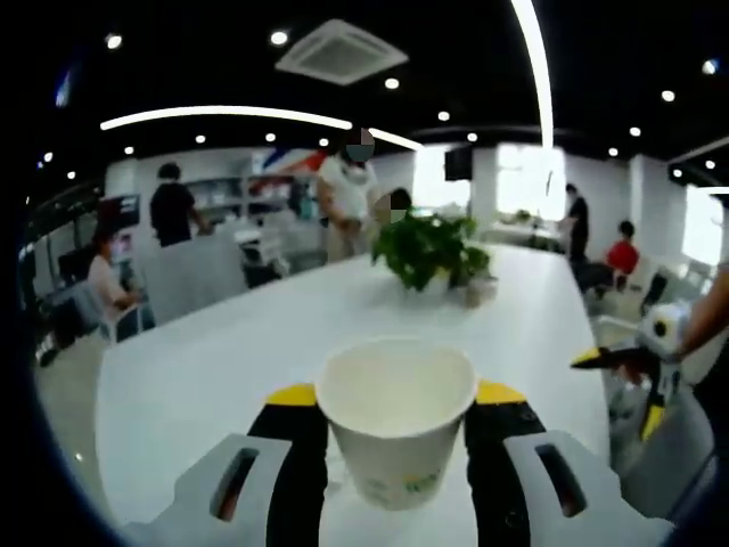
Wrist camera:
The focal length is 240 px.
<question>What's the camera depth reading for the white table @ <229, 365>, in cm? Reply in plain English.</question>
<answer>I'd say 45 centimeters.</answer>
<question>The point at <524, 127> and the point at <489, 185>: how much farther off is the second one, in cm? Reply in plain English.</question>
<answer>137 centimeters behind.</answer>
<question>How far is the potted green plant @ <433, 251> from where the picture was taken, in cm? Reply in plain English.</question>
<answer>I'd estimate 67 centimeters.</answer>
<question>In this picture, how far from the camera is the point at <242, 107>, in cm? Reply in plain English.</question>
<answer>Roughly 219 centimeters from the viewpoint.</answer>
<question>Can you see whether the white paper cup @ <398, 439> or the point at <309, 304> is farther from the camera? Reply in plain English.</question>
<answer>The point at <309, 304> lies farther out.</answer>
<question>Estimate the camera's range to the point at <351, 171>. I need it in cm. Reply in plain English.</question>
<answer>Estimated at 143 centimeters.</answer>
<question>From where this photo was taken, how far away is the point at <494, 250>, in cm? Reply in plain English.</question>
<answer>I'd say 162 centimeters.</answer>
